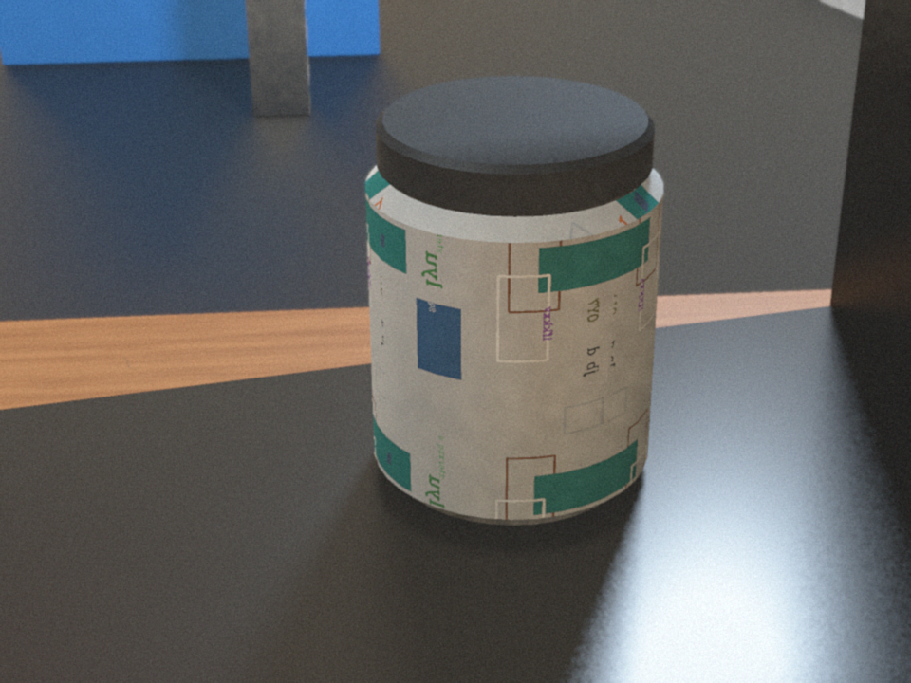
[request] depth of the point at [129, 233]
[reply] The depth is 2.603 m.
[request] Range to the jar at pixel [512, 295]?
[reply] About 0.424 m from the camera.
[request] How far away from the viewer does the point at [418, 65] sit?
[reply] Estimated at 3.409 m.
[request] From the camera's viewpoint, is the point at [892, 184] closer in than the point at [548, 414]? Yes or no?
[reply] no
